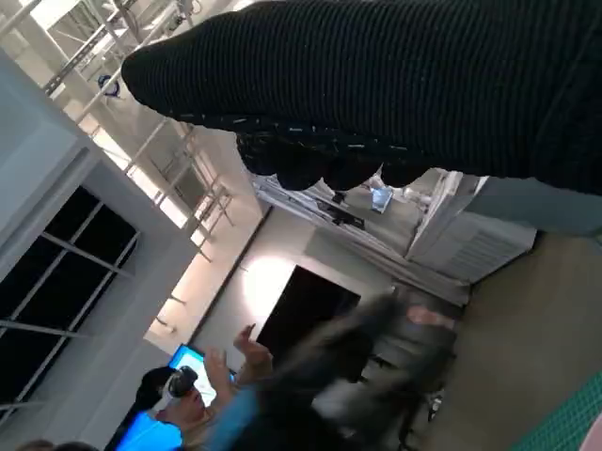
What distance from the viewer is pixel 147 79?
8.3 cm

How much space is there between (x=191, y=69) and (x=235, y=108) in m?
0.012

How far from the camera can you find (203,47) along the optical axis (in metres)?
0.077

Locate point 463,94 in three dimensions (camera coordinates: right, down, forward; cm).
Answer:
(2.7, -2.1, 6.1)

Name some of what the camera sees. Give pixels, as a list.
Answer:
- person (180, 399)

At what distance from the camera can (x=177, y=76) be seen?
0.080 m

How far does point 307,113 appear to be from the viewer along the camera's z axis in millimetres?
73

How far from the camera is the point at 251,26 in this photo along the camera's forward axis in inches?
2.90

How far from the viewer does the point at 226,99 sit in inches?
3.08

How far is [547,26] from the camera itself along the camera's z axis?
0.176ft

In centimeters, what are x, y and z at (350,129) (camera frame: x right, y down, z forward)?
(0.9, -1.8, 7.1)

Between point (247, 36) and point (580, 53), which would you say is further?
point (247, 36)

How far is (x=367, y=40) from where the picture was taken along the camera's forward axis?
0.213 ft

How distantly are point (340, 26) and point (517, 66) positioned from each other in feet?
0.098
